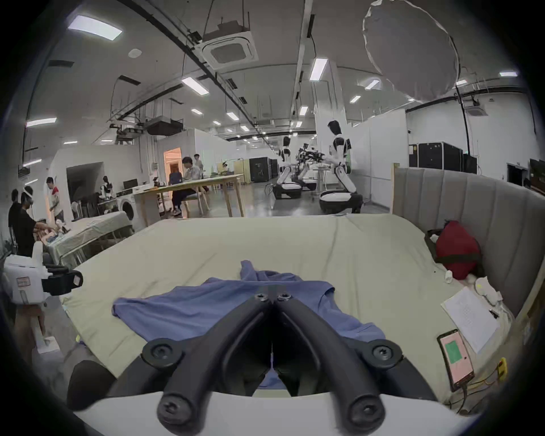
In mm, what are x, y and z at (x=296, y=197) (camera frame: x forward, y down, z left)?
(3895, -507, -579)

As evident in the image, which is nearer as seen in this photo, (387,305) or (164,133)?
(387,305)

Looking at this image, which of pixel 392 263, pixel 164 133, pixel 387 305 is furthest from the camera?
pixel 164 133

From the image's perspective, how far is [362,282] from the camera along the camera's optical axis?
0.417 metres

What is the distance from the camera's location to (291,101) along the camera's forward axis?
22.679ft

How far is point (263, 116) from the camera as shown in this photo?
8008mm

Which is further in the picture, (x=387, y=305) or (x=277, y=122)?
(x=277, y=122)

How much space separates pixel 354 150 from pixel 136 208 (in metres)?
4.588

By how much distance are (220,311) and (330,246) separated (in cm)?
50.7

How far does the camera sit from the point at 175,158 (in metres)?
6.643

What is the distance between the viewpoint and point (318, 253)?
614 millimetres

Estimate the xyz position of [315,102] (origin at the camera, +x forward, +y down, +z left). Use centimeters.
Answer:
(484.1, -427.6, -160.0)

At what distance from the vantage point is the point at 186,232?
3.105 ft

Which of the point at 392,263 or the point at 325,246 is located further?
the point at 325,246

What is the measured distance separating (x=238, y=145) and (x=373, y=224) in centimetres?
893.4

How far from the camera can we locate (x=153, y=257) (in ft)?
2.082

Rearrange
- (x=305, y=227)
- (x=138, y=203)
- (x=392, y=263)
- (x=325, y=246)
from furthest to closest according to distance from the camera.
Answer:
(x=138, y=203) > (x=305, y=227) > (x=325, y=246) > (x=392, y=263)

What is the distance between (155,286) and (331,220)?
3.200 ft

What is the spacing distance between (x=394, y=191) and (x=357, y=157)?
276.0cm

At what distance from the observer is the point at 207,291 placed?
41.6 cm

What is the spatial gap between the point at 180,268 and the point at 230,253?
226mm

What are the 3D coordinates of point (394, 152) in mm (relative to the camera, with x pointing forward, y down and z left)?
(2032, -1093, -2018)

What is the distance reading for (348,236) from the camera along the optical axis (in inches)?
28.74
